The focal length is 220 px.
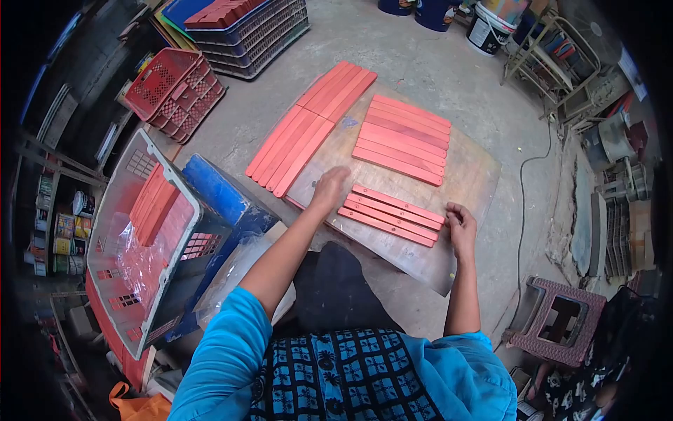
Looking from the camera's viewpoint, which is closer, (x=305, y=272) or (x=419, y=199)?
(x=305, y=272)

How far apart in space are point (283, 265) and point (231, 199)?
1.085ft

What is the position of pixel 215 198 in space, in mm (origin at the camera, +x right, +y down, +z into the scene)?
(-351, -49, 535)

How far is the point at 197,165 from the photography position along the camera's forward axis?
0.556m

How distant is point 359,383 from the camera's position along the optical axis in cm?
18.9

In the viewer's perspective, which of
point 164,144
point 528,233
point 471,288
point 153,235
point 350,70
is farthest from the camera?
point 164,144

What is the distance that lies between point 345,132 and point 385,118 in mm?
109

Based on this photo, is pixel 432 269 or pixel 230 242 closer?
pixel 432 269

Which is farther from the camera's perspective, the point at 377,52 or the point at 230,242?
the point at 377,52

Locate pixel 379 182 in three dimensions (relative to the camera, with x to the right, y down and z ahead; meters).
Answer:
(0.094, -0.076, 0.494)

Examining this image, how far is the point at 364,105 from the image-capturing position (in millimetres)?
525

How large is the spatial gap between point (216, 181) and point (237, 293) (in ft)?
1.332

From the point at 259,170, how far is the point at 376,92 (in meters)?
0.380

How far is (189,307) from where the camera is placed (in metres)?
0.498

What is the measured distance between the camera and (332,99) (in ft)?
1.685

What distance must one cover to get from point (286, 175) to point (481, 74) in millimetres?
1311

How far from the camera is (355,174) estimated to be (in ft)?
1.636

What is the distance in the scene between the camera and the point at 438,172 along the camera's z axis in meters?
0.480

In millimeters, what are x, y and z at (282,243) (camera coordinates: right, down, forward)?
(-89, 43, 326)

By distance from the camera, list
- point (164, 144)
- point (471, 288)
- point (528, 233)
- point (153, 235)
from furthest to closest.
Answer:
1. point (164, 144)
2. point (528, 233)
3. point (153, 235)
4. point (471, 288)

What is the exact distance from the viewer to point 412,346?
219 mm

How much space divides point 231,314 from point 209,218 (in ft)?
0.716

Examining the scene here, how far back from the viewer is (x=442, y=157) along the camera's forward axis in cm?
48.4
